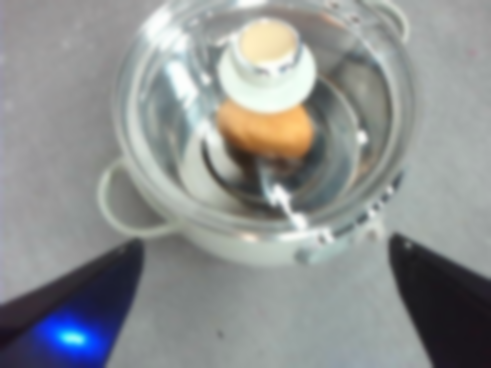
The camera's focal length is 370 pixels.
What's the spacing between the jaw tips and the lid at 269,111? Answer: 152 millimetres
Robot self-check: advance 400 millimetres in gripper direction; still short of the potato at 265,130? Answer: No
